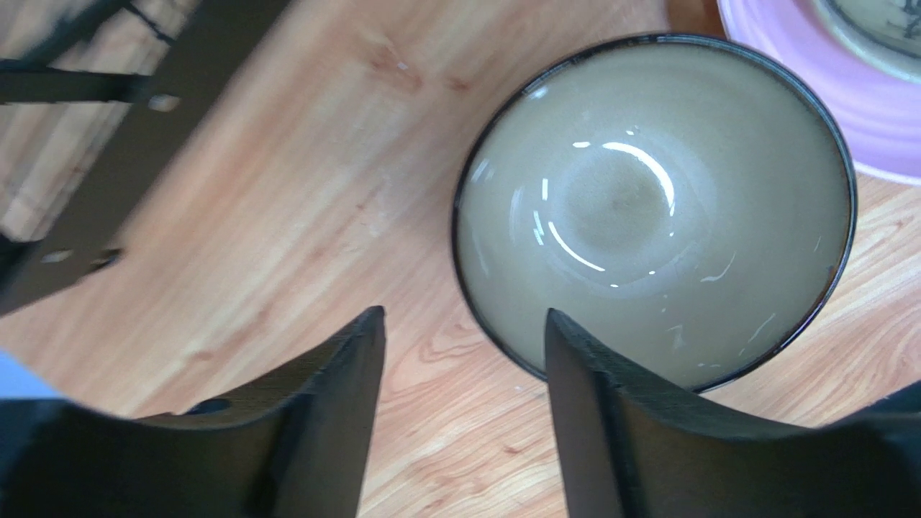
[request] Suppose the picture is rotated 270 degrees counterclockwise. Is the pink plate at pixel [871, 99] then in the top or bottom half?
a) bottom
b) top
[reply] a
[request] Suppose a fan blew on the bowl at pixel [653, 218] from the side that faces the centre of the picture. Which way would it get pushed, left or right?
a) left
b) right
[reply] b
